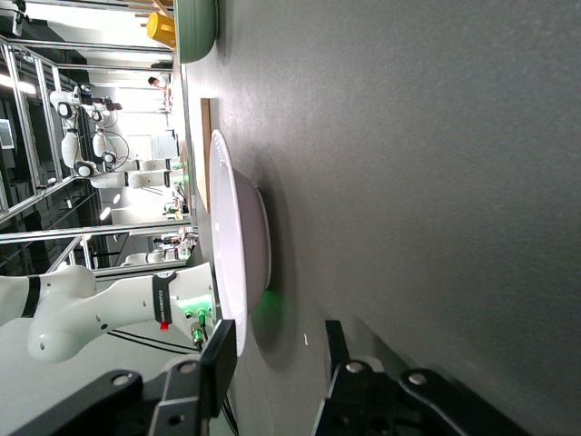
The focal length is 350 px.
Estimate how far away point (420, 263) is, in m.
0.118
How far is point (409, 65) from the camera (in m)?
0.114
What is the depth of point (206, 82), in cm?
68.0
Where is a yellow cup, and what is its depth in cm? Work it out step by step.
Position in the image: (160, 24)
Endpoints: (159, 42), (167, 18)
Size in the image = sqrt((167 - 159)^2 + (42 - 18)^2) = 25 px
True size: about 6.3 cm
Distance from the camera = focal length * true size / size in the image = 350 * 6.3 / 25 = 88.2 cm
